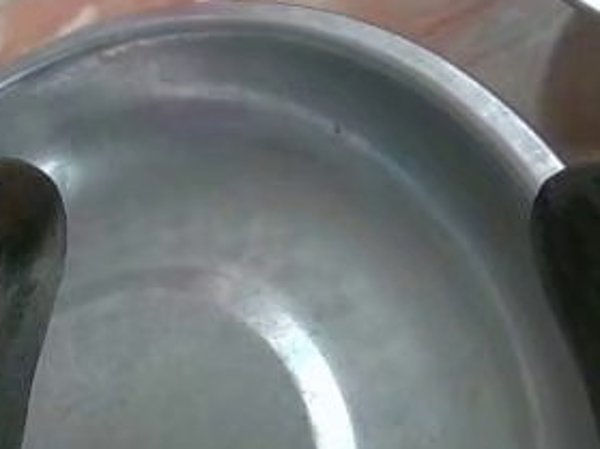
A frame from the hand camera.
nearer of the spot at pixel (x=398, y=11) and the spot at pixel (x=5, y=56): the spot at pixel (x=398, y=11)
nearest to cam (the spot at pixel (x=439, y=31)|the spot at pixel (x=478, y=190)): the spot at pixel (x=478, y=190)
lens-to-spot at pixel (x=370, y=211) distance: 0.151 metres
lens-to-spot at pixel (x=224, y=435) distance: 0.147 metres
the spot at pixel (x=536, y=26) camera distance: 0.160 metres
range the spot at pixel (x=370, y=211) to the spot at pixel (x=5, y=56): 0.131 metres
